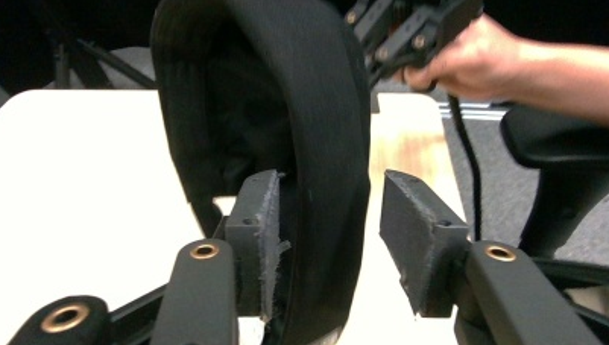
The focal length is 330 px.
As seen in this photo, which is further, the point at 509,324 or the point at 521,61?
the point at 521,61

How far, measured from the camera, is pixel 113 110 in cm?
43.9

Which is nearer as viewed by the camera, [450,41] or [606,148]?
[450,41]

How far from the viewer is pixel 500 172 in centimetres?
118.6

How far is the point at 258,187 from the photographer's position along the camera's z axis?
0.09m

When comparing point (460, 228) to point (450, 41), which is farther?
point (450, 41)

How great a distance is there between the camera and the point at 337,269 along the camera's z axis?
5.04 inches

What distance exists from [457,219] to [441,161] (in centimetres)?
31.1

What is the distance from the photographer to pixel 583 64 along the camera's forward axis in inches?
11.02

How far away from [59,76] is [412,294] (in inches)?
65.88

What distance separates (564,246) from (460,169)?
1.264ft

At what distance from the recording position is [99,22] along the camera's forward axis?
150.6 cm

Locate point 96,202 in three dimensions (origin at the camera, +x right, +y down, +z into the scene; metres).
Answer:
(-0.220, 0.032, 0.345)

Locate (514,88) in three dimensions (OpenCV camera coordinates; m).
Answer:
(0.179, -0.071, 0.281)

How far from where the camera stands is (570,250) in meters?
1.00

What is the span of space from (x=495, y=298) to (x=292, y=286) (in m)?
0.08

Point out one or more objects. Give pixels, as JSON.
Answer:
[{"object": "black cloth cap", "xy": [284, 146]}]

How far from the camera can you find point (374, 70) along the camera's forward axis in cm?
21.5
